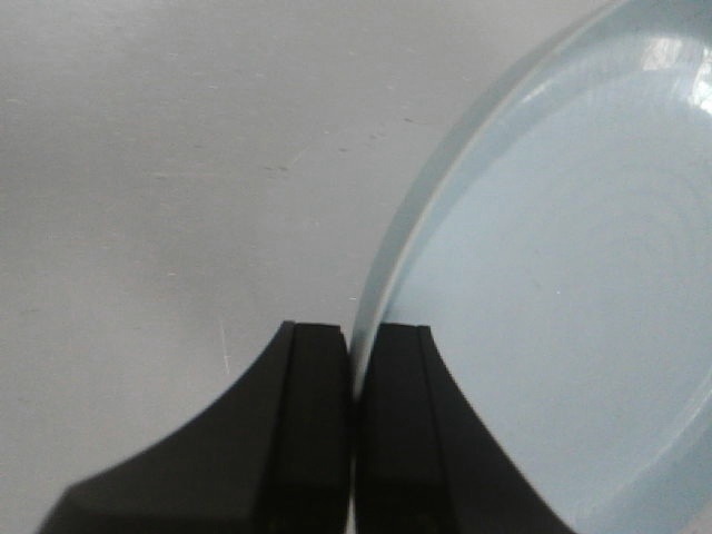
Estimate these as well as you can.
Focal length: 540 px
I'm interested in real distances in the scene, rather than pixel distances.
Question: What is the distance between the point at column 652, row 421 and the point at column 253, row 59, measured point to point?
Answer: roughly 19.7 cm

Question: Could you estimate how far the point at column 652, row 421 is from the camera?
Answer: roughly 16.9 cm

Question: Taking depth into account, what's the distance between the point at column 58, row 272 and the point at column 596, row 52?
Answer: roughly 20.2 cm

